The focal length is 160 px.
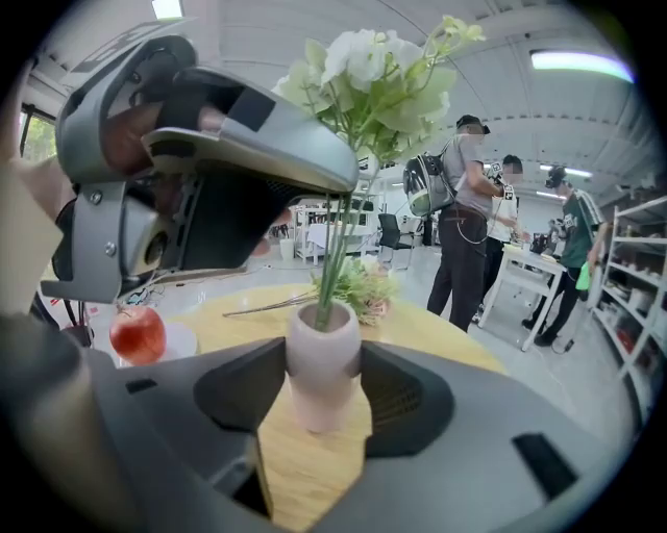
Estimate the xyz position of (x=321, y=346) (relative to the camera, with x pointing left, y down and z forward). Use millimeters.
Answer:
(2, 44, 81)

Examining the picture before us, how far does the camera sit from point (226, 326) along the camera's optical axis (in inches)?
9.90

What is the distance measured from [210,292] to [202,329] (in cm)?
213.8

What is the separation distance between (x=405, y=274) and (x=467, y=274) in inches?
69.51

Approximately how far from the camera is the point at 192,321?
0.248m

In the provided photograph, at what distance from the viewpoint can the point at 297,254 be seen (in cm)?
337.2

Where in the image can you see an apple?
[138, 334]

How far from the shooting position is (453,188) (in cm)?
78.4

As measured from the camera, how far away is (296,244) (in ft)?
11.252

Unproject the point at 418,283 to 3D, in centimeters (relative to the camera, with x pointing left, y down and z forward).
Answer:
(-140.1, 27.6, 217.2)

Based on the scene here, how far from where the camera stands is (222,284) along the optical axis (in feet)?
6.793

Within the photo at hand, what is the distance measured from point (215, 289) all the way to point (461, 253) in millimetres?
2677

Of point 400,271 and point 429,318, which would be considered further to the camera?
point 400,271

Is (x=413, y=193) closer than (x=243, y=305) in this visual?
No

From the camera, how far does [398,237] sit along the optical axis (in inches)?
95.93

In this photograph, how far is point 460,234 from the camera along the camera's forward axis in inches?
32.06

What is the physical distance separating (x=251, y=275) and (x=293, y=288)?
2.325 meters

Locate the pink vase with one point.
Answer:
[322, 390]

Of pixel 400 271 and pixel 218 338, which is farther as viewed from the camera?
pixel 400 271
